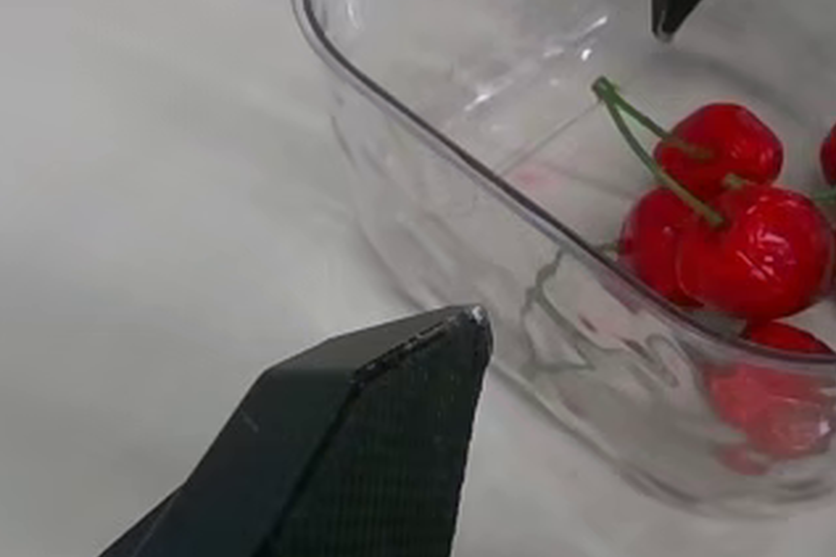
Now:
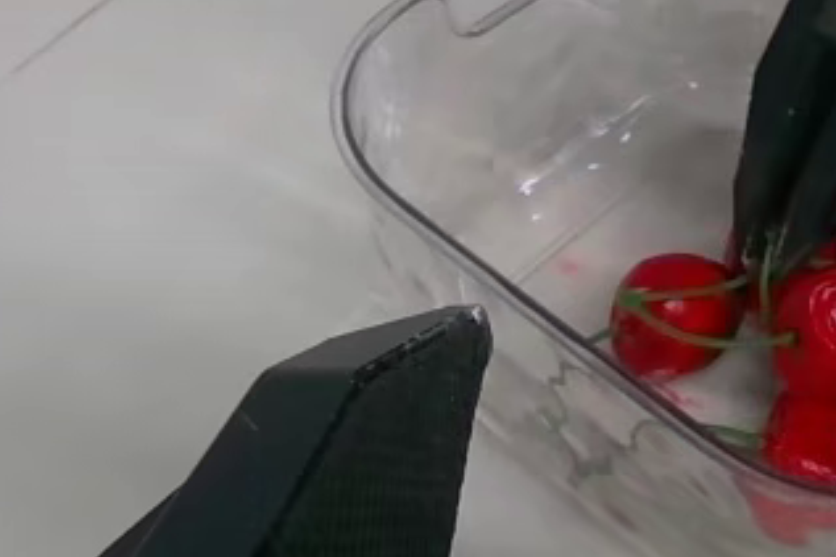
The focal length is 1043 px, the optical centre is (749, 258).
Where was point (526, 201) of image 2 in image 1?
[486, 112]
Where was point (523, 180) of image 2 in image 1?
[482, 92]
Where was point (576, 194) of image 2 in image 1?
[535, 108]
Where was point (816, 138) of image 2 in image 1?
moved
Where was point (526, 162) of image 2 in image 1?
[484, 74]
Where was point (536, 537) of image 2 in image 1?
[490, 427]
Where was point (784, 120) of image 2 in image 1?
moved
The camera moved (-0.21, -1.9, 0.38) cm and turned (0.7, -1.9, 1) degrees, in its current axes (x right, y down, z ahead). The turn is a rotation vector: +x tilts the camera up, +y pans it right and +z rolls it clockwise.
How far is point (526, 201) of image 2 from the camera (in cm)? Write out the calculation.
In image 1: (486, 112)
Lens distortion: small
Corrected for the turn = (486, 112) rotated by (-0.7, 1.9, -1) degrees = (521, 130)
Shift in y = 130 - 201 = -71 px
Pixels from centre = 130 - 258 = -128 px
Depth = (focal length × move down - pixels from centre × move ahead) / shift = (1043 × (-1.9) - (-128) × 0.38) / (-71) = (-1981.7 - (-48.64)) / (-71) = -1933.06 / (-71) = 27.2 cm
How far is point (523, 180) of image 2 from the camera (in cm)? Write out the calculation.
In image 1: (482, 92)
Lens distortion: small
Corrected for the turn = (482, 92) rotated by (-0.7, 1.9, -1) degrees = (516, 111)
Shift in y = 111 - 180 = -69 px
Pixels from centre = 111 - 258 = -147 px
Depth = (focal length × move down - pixels from centre × move ahead) / shift = (1043 × (-1.9) - (-147) × 0.38) / (-69) = (-1981.7 - (-55.86)) / (-69) = -1925.84 / (-69) = 27.9 cm
